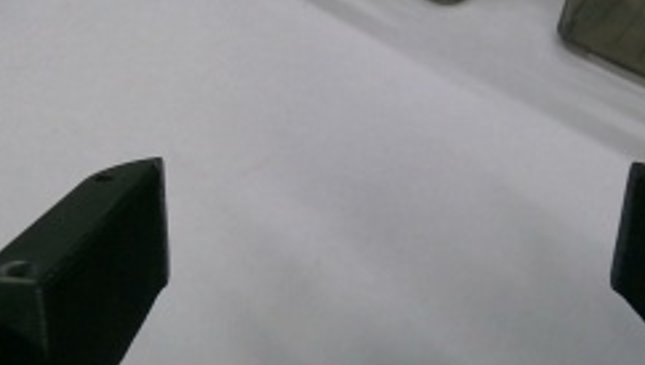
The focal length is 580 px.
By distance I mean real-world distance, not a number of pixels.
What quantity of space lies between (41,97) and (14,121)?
13 millimetres

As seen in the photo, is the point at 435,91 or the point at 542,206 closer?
the point at 542,206

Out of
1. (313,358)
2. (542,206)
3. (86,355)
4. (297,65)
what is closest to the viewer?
(86,355)

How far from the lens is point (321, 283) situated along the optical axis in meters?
0.15

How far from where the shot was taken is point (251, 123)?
7.36 inches

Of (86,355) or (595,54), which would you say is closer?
(86,355)

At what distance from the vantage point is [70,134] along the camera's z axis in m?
0.19

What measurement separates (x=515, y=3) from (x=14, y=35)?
196mm

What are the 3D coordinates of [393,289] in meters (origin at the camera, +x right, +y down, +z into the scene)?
(0.018, 0.027, 0.148)

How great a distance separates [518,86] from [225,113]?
0.318ft

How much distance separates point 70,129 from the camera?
19.3 centimetres

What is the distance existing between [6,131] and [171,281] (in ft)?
0.29

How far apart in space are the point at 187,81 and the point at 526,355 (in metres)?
0.14

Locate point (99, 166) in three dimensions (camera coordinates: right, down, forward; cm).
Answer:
(-6.9, -0.5, 18.2)

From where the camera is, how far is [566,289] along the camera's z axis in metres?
0.14

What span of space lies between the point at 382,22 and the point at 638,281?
0.478ft

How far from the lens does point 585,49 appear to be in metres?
0.19

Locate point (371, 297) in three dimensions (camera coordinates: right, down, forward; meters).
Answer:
(0.012, 0.029, 0.147)

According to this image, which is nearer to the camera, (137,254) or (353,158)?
(137,254)

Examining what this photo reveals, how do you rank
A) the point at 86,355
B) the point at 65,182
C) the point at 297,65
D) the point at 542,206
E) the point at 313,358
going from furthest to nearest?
the point at 297,65 > the point at 65,182 > the point at 542,206 > the point at 313,358 > the point at 86,355

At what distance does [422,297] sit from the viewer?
14.6cm

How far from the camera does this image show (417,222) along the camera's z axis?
159 mm

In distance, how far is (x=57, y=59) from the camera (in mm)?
216
